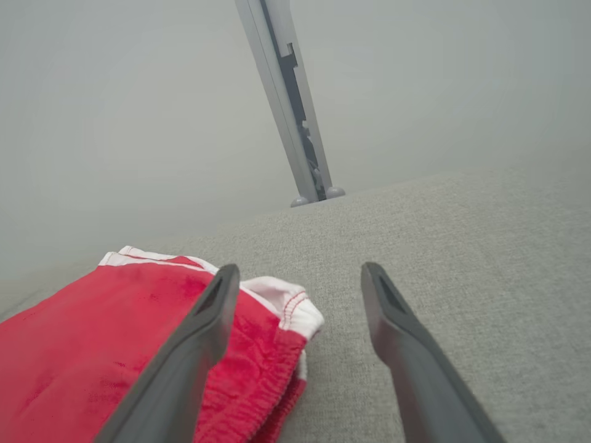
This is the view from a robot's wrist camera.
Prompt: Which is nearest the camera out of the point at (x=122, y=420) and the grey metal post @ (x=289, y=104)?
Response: The point at (x=122, y=420)

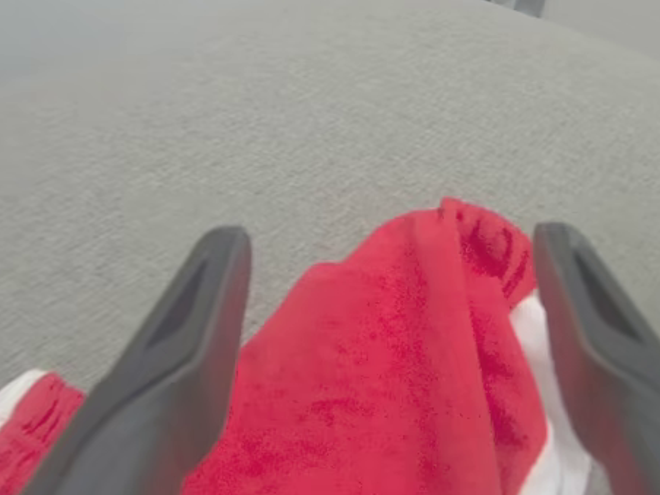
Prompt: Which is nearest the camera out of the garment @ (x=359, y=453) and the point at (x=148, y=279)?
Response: The garment @ (x=359, y=453)

